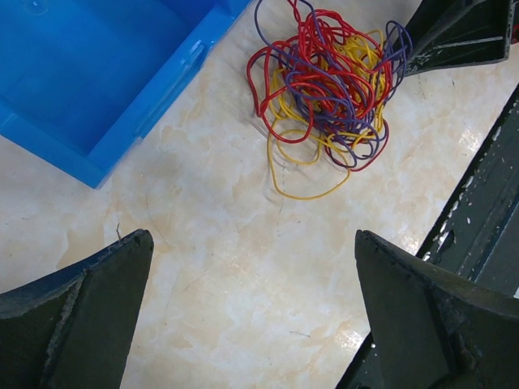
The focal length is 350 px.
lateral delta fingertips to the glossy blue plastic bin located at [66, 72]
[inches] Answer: 5.2 inches left, roughly.
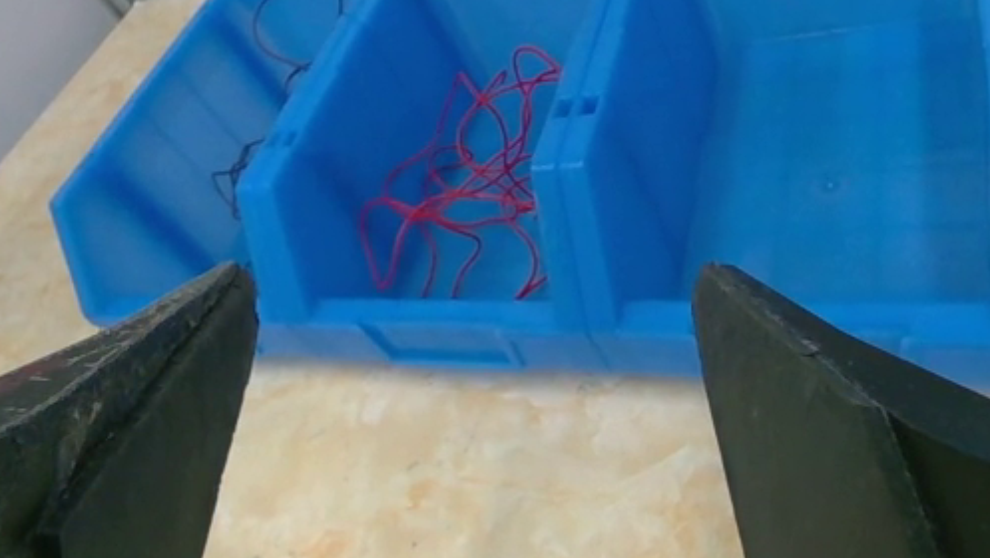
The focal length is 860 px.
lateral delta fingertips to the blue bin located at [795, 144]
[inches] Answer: 5.9 inches right, roughly.
